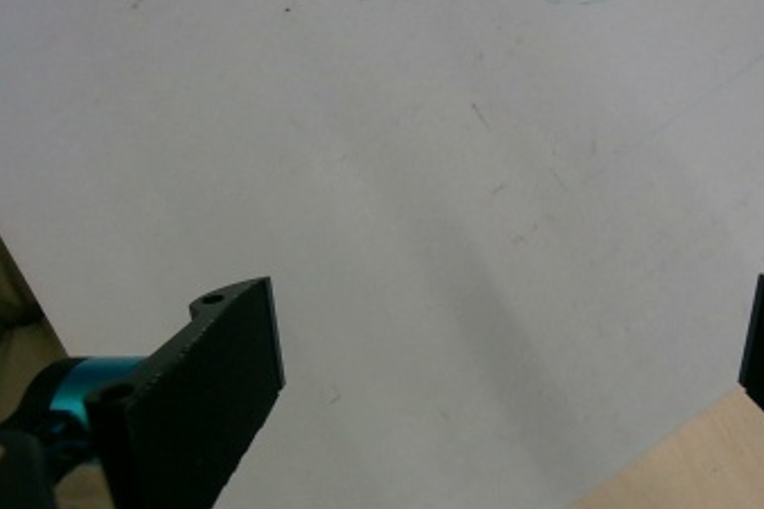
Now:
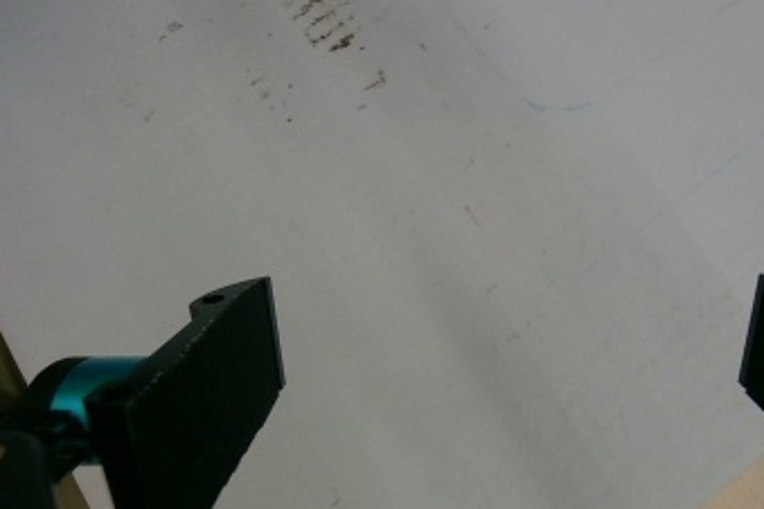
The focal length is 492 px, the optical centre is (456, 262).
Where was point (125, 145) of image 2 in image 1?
[113, 34]
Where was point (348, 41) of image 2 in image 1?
out of view
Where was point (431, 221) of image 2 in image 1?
[436, 120]
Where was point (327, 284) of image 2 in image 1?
[328, 183]
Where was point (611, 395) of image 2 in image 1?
[618, 300]
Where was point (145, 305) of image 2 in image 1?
[140, 201]
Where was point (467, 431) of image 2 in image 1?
[469, 332]
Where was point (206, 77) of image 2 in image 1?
out of view
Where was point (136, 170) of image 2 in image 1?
[126, 61]
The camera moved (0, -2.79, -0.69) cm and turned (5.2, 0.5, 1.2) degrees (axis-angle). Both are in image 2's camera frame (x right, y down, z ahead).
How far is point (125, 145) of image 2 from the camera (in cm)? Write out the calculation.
Match in image 1: (113, 34)
Lens distortion: small
Corrected for the turn = (113, 34) rotated by (-5.2, -0.5, -1.2) degrees = (115, 92)
Parallax in y = 92 - 145 = -53 px
Pixels from centre = 92 - 262 = -170 px
Depth = (focal length × move down - pixels from centre × move ahead) / parallax = (492 × (-2.79) - (-170) × (-0.69)) / (-53) = (-1372.68 - 117.3) / (-53) = -1489.98 / (-53) = 28.1 cm
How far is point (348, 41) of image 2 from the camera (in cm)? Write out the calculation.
Match in image 1: out of view, so can't triangulate
Depth ≈ 28.8 cm
